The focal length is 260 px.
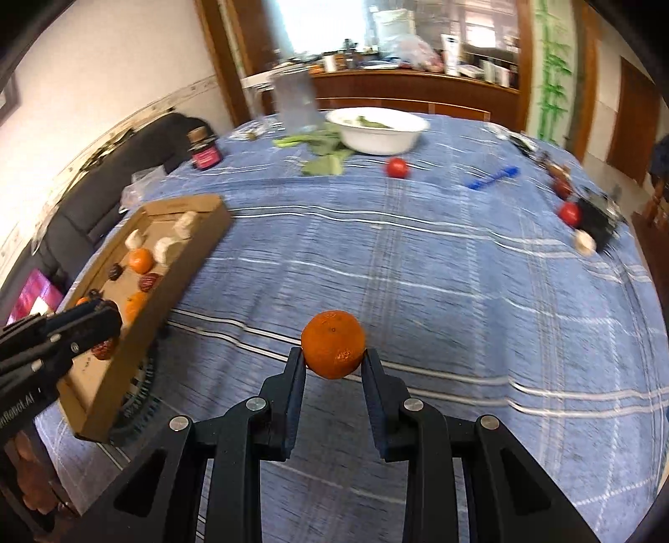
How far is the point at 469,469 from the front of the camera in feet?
0.188

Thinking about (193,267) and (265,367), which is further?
(193,267)

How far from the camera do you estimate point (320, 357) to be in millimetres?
109

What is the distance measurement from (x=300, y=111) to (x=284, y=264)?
1.099 feet

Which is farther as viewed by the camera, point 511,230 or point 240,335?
point 511,230

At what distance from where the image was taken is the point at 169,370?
7.17 inches

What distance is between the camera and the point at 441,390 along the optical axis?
0.145m

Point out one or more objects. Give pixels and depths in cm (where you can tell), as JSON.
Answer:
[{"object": "glass pitcher", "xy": [294, 102]}, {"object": "white bowl", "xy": [378, 133], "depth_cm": 29.5}, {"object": "blue pen", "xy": [491, 178], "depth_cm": 27.6}, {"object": "orange", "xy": [333, 350], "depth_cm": 10.9}, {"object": "dark jar", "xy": [205, 152], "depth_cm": 41.5}, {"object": "tray", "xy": [196, 259], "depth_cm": 24.4}]

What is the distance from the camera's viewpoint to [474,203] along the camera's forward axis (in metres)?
0.248

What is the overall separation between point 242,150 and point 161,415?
0.497 m

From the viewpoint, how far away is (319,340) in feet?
0.368

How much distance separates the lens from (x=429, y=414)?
0.071 m

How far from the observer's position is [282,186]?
31.5cm

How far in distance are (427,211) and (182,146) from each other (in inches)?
52.47

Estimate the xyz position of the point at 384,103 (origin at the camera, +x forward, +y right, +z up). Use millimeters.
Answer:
(743, 198, 672)

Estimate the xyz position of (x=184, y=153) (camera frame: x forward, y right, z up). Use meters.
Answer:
(1.039, -0.758, 0.699)

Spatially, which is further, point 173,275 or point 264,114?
point 264,114

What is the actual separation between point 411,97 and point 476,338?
891 mm
